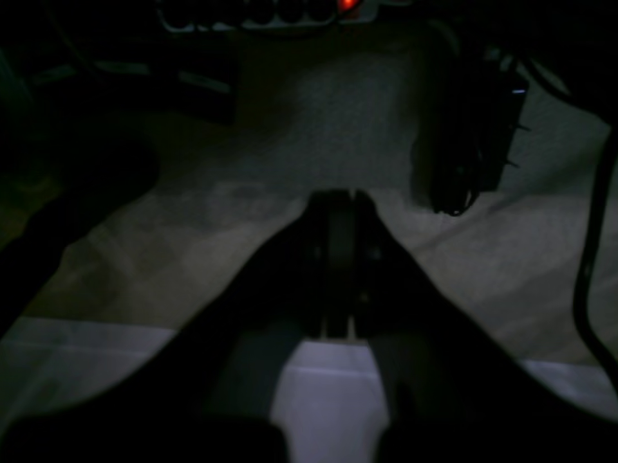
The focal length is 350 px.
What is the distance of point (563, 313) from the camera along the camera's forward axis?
3.190 feet

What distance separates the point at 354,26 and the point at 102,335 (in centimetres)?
131.6

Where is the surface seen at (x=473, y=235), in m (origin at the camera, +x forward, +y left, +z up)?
(0.830, -0.403, -0.009)

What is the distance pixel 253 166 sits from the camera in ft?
2.59

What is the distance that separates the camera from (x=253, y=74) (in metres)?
0.66

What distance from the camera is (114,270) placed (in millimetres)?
1114

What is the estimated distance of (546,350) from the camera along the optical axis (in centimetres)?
109.9

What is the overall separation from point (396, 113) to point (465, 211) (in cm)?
29.5

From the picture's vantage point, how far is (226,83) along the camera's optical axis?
2.113 ft

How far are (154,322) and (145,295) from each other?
0.521 ft

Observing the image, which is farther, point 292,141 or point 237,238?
point 237,238

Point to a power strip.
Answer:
(274, 13)

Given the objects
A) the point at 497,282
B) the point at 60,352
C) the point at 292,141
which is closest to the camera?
the point at 292,141

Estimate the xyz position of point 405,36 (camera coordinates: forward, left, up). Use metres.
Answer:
(0.577, -0.163, 0.327)

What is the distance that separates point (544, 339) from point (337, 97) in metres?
1.01

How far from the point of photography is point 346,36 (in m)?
0.59

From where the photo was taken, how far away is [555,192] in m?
0.73

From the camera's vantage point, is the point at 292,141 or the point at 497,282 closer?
the point at 292,141
